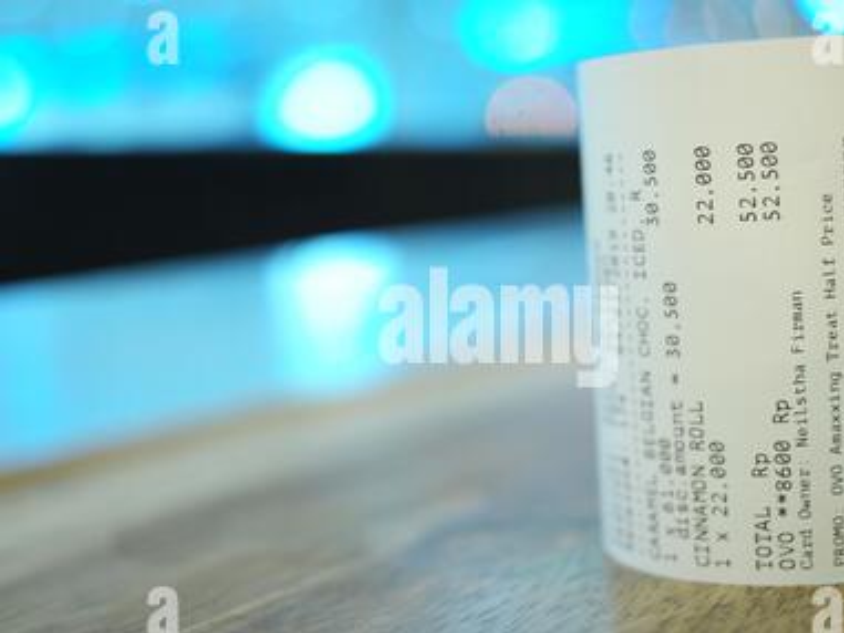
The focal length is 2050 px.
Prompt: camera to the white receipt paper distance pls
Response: roughly 288 millimetres

